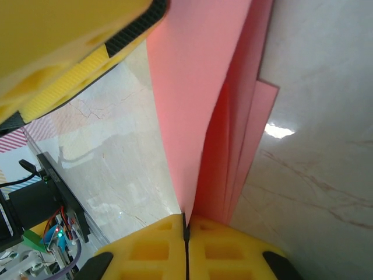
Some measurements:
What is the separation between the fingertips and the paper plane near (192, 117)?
Around 4.8 centimeters, I'd say.
